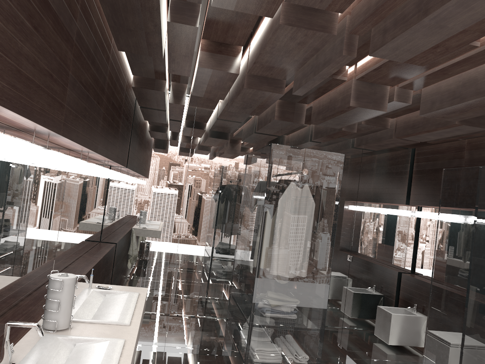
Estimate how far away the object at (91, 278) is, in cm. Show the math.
Edges: (92, 268), (90, 288)
True size: about 13.6 cm
Size in pixels = sqrt((92 - 90)^2 + (288 - 268)^2) = 20 px
Focal length: about 420 px
Distance from the camera = focal length * true size / size in pixels = 420 * 13.6 / 20 = 285.6 cm
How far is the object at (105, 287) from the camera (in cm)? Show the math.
Edges: (96, 286), (111, 288)
True size: about 10.5 cm
Size in pixels = sqrt((111 - 96)^2 + (288 - 286)^2) = 15 px
Distance from the camera = focal length * true size / size in pixels = 420 * 10.5 / 15 = 294.0 cm
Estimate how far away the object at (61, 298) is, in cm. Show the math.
Edges: (63, 273), (55, 331)
True size: about 28.2 cm
Size in pixels = sqrt((63 - 55)^2 + (331 - 273)^2) = 59 px
Distance from the camera = focal length * true size / size in pixels = 420 * 28.2 / 59 = 200.7 cm
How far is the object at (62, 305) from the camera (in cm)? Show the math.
Edges: (63, 273), (54, 332)
True size: about 28.9 cm
Size in pixels = sqrt((63 - 54)^2 + (332 - 273)^2) = 60 px
Distance from the camera = focal length * true size / size in pixels = 420 * 28.9 / 60 = 202.3 cm
